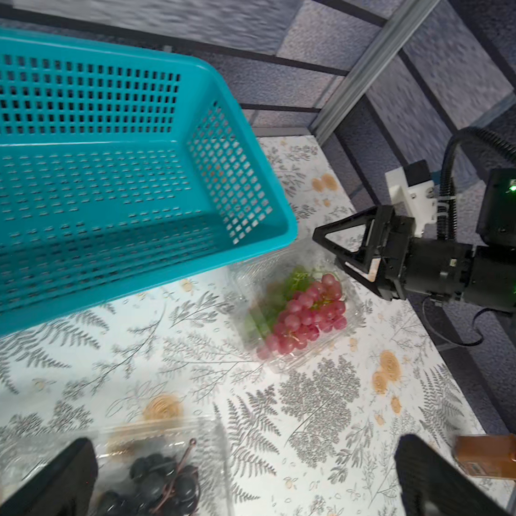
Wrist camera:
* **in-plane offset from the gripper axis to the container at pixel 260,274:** Right 2.7 cm and down 11.4 cm.
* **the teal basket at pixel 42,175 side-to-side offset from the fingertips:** Left 22.6 cm.
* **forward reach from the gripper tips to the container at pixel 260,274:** 33.6 cm.
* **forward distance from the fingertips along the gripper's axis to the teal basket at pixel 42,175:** 30.0 cm.
